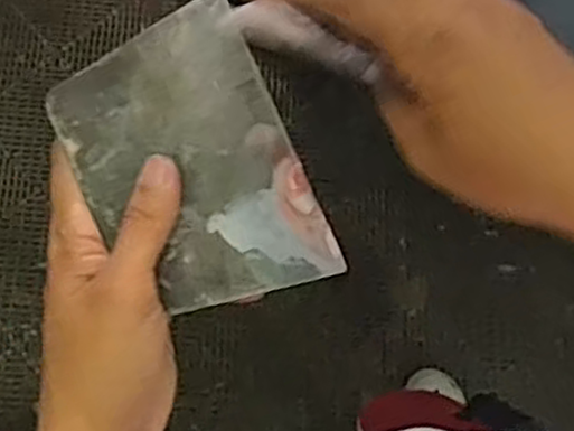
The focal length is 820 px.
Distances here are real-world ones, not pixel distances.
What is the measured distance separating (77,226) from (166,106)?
70 millimetres

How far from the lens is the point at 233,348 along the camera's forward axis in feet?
4.890

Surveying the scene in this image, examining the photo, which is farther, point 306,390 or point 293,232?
point 306,390

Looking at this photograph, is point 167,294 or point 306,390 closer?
point 167,294

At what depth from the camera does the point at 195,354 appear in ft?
4.797

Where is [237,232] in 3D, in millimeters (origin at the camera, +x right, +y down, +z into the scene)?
(-24, 8, 388)

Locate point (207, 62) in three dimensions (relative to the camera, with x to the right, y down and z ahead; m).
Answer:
(-0.038, -0.073, 0.389)

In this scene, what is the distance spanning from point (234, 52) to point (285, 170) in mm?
62

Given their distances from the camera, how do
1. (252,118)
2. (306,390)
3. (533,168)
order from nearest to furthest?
(533,168), (252,118), (306,390)

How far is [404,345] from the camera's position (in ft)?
5.040

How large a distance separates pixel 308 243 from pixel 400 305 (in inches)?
46.36

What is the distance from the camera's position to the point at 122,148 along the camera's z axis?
377mm

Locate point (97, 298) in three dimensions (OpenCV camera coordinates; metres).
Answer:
(-0.080, 0.035, 0.344)

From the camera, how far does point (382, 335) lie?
1.538 m

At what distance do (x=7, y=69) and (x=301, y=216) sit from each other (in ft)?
4.363

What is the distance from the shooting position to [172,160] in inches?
14.71

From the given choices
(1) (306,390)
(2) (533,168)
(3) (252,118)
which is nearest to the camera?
(2) (533,168)

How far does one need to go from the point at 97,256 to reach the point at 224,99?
0.096 metres

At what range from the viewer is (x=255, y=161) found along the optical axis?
392 millimetres

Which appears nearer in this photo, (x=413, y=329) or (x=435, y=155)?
(x=435, y=155)

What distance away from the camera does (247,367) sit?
1.497 metres

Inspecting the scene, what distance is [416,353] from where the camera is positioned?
1534 millimetres

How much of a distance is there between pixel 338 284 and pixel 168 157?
1184 millimetres
